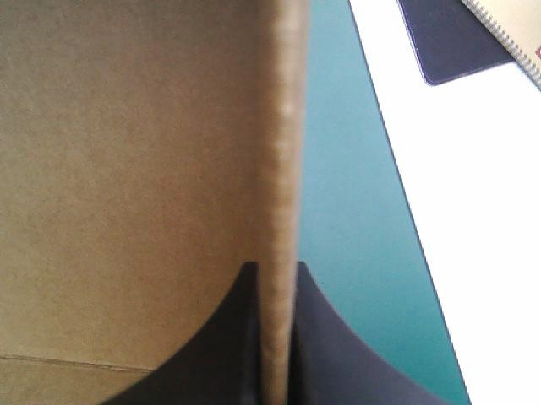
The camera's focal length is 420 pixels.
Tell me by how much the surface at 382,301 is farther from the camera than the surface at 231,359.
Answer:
Approximately 23.7 centimeters
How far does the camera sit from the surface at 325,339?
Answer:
Approximately 8.0 centimeters
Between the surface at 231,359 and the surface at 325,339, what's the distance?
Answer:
Approximately 1.9 centimeters
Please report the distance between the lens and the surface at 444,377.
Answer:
Approximately 30.8 centimeters
